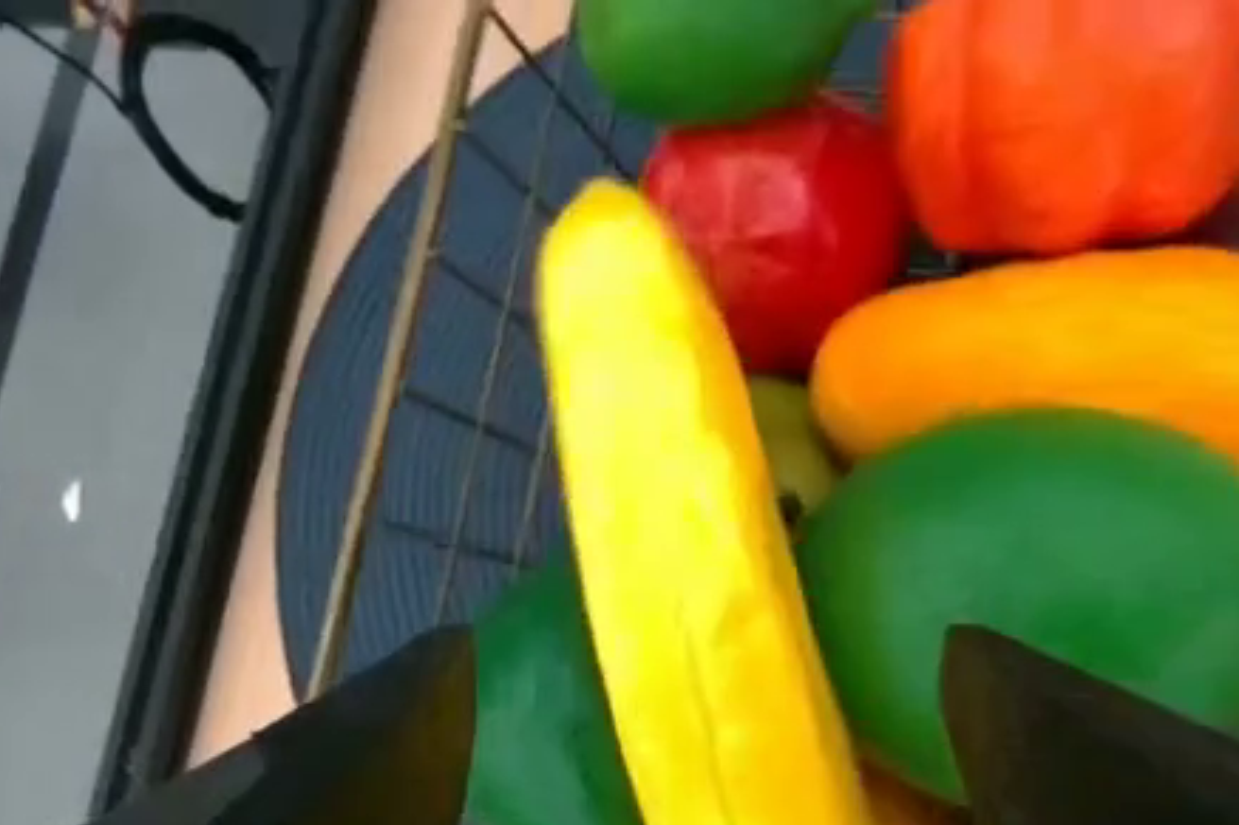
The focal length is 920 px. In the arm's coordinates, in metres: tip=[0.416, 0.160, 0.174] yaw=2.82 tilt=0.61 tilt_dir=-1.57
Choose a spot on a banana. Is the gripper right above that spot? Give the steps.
Banana: at (704, 653)
Where the gripper would land: (736, 689)
Gap right in the image ≈ -0.005 m
Gap up in the image ≈ 0.006 m
Image right, in the arm's axes = (cos(yaw), sin(yaw)) = (cos(2.82), sin(2.82)) = (-0.949, 0.316)
Image up, in the arm's axes = (-sin(yaw), cos(yaw)) = (-0.316, -0.949)
Move = gap right × image right + gap up × image up = -0.005 × (-0.949, 0.316) + 0.006 × (-0.316, -0.949) = (0.003, -0.007) m
Goal = tip + move = (0.416, 0.160) + (0.003, -0.007) = (0.419, 0.153) m
Length of the move = √(0.003² + (-0.007)²) = 0.008 m
Lined up (within 0.02 m)? 0.008 < 0.02, so yes
